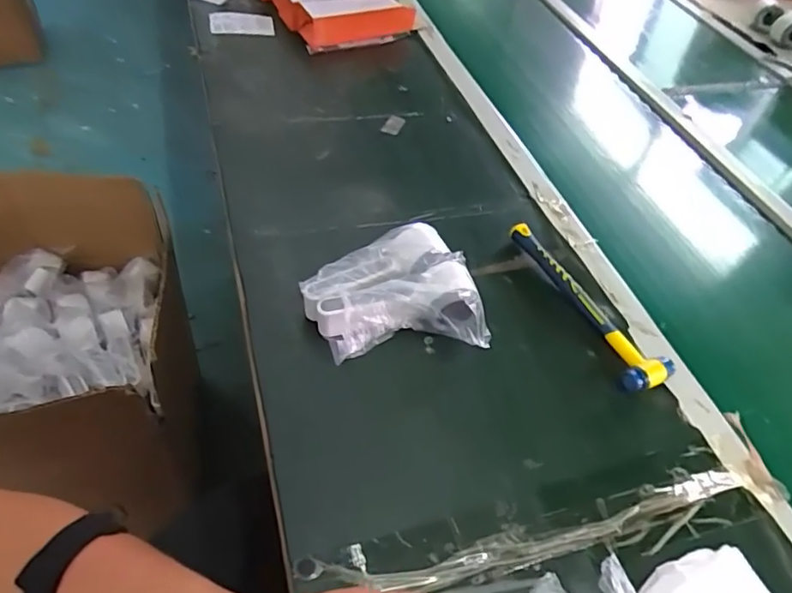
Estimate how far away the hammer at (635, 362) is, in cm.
62.6
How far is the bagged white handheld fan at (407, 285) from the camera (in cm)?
59.1
